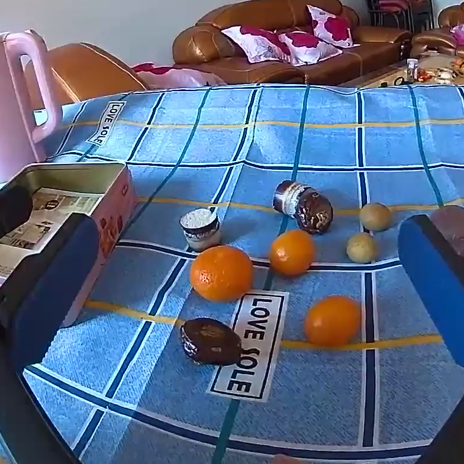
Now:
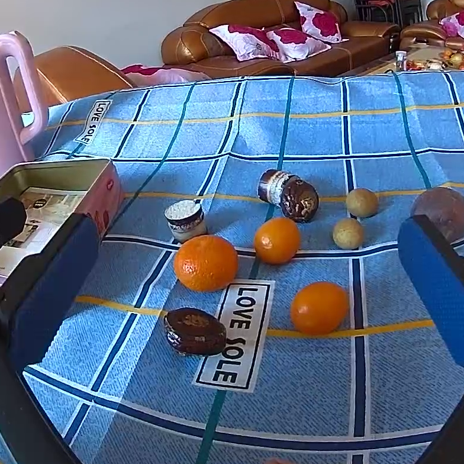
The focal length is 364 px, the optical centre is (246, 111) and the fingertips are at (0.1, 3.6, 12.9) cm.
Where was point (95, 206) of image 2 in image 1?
[110, 211]
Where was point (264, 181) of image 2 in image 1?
[279, 192]
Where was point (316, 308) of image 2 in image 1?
[329, 321]
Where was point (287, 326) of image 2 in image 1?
[301, 338]
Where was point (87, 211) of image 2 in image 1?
[102, 216]
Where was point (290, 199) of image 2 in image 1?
[305, 211]
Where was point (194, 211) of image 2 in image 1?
[210, 220]
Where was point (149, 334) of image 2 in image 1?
[164, 342]
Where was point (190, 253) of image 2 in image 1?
[207, 263]
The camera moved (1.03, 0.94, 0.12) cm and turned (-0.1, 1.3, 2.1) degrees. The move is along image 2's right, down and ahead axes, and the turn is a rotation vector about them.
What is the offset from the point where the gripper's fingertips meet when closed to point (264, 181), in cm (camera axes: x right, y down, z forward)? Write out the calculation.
Match in image 1: (279, 192)
Lens distortion: too large to triangulate
Depth by eye ≈ 33.7 cm
Right of the camera = (x - centre x) × depth / focal length = (264 - 246) × 33.7 / 364 = 1.7 cm
Down from the camera = (y - centre y) × depth / focal length = (181 - 111) × 33.7 / 364 = 6.5 cm
Offset = (right, down, depth) - fingertips = (1.7, 6.5, 33.7) - (0.1, 3.6, 12.9) = (1.6, 2.9, 20.8) cm
Between the fingers? no
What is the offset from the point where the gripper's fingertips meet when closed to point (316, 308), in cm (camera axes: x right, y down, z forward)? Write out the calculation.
Match in image 1: (329, 321)
Lens distortion: too large to triangulate
Depth by eye ≈ 19.2 cm
Right of the camera ≈ 4.2 cm
Down from the camera ≈ 11.7 cm
Offset = (right, down, depth) - fingertips = (4.2, 11.7, 19.2) - (0.1, 3.6, 12.9) = (4.1, 8.1, 6.3) cm
Between the fingers? no
